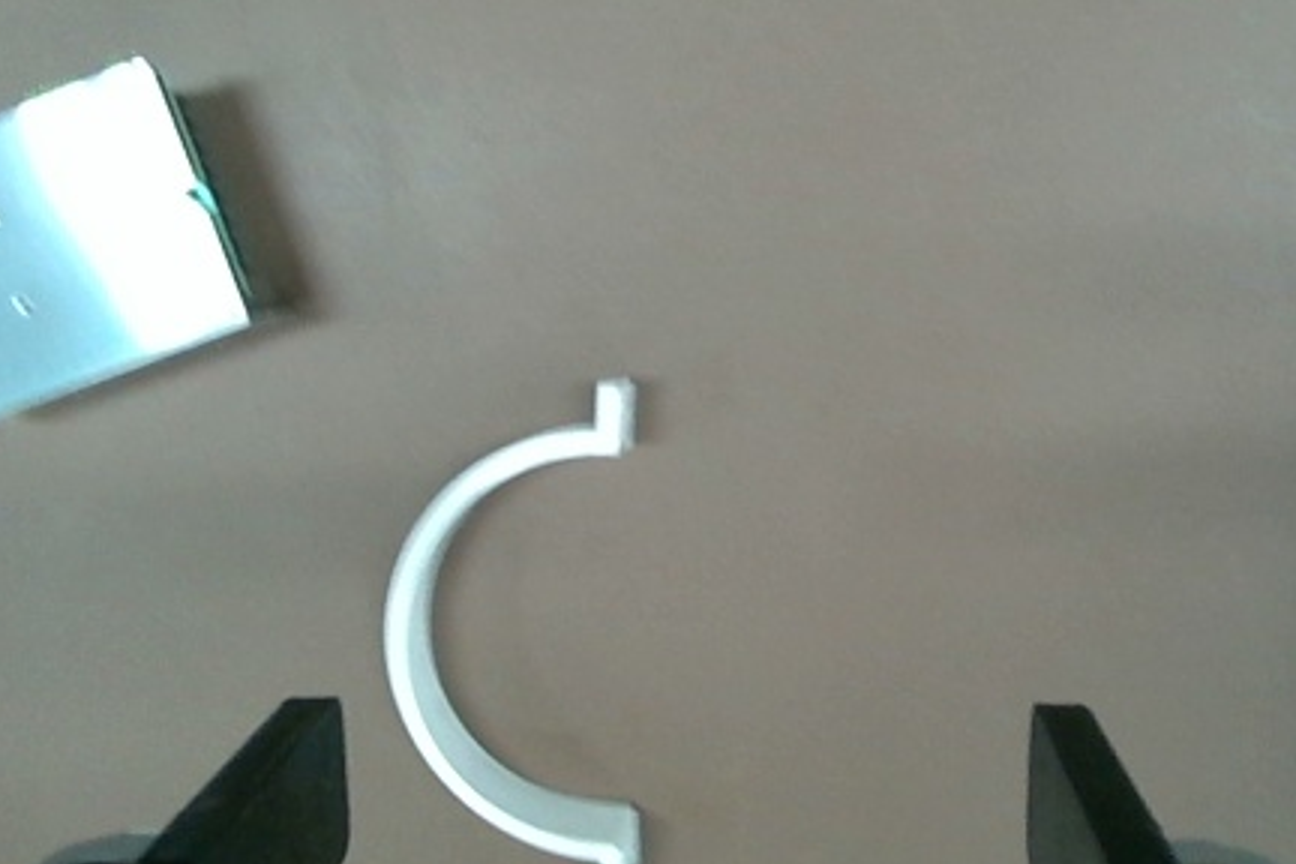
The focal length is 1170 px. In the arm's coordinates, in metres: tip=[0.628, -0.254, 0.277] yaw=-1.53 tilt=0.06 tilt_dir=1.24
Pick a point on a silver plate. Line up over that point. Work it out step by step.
Silver plate: at (46, 247)
Going straight down, the gripper lands at: (778, 442)
Offset right in the image ≈ -0.264 m
Offset up in the image ≈ 0.079 m
Image right, in the arm's axes = (cos(yaw), sin(yaw)) = (cos(-1.53), sin(-1.53)) = (0.041, -0.999)
Image up, in the arm's axes = (-sin(yaw), cos(yaw)) = (0.999, 0.041)
Move = offset right × image right + offset up × image up = -0.264 × (0.041, -0.999) + 0.079 × (0.999, 0.041) = (0.068, 0.267) m
New position = tip + move = (0.628, -0.254) + (0.068, 0.267) = (0.696, 0.013) m
Distance to move = √(0.068² + 0.267²) = 0.276 m
Lined up already (within 0.02 m)? 0.276 ≥ 0.02, so no
